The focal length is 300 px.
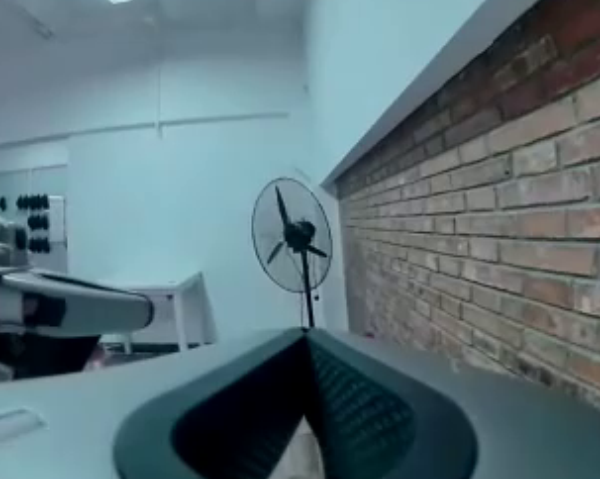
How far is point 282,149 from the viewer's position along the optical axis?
8.491 feet

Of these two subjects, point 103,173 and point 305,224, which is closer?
point 305,224

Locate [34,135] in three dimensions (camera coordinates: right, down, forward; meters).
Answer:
(-2.853, -0.990, 2.452)

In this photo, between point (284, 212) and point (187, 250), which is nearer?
point (284, 212)

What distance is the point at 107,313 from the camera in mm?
188

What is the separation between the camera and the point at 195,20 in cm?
242.8

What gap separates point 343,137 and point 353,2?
2.007 feet

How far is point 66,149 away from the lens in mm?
2743

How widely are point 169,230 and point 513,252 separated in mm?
2604

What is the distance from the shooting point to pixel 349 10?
0.96 metres

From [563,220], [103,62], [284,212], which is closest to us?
[563,220]

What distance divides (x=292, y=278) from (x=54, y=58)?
11.466 feet

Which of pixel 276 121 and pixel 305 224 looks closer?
pixel 305 224

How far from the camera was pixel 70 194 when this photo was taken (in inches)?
99.07

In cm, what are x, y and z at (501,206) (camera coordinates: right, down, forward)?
(42.6, -5.7, 55.6)

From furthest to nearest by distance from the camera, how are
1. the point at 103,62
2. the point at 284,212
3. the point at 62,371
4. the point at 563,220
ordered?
the point at 103,62, the point at 284,212, the point at 563,220, the point at 62,371

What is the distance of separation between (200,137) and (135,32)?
57.42 inches

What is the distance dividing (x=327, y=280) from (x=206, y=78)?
2.19 metres

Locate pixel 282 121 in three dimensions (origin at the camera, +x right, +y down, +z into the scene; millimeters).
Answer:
(-167, -1070, 2571)

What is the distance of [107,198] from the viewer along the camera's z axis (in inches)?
99.92

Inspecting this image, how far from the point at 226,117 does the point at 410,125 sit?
205.8cm

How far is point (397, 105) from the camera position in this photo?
74.7cm

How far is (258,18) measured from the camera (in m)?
2.47
